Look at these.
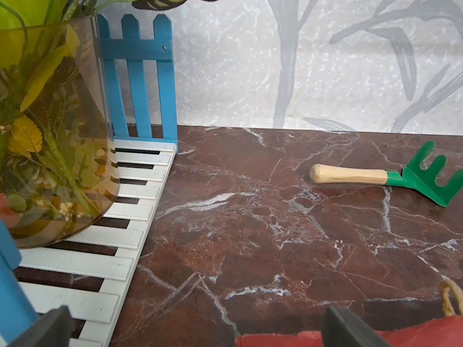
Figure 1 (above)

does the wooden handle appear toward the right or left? right
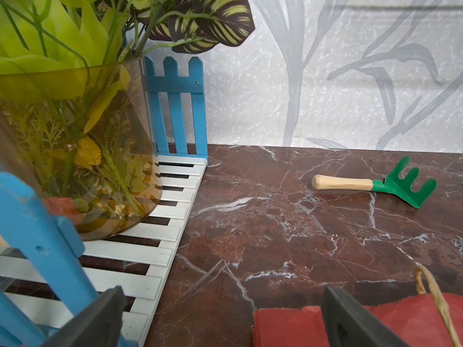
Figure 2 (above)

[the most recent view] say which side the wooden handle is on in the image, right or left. right
